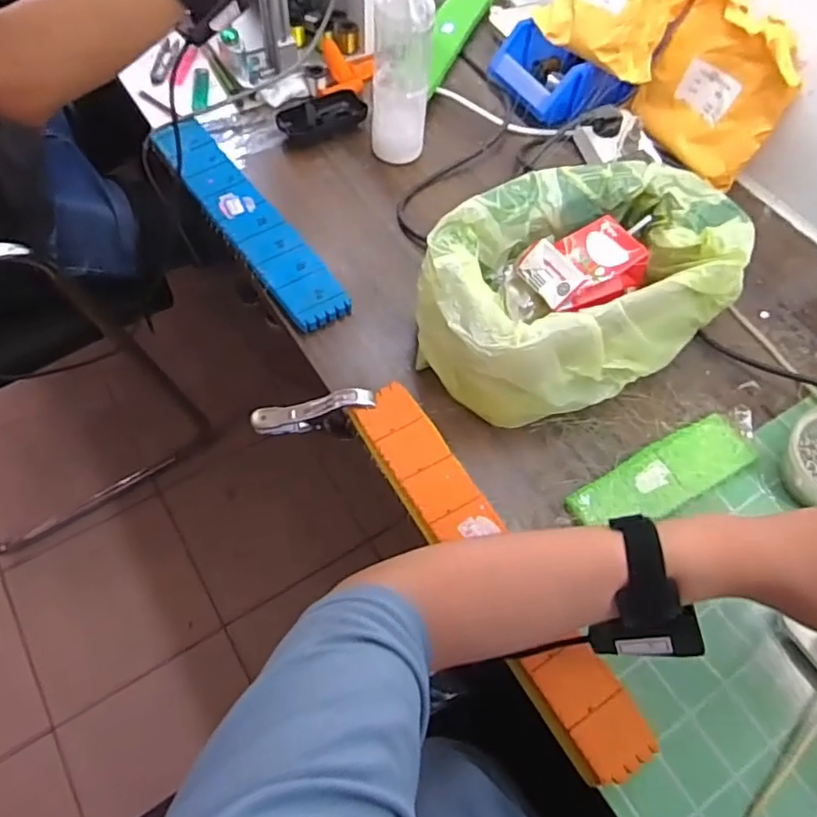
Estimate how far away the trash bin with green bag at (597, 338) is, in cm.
57.9
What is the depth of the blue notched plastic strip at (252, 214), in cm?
68.7
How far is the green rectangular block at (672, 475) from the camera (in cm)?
54.7
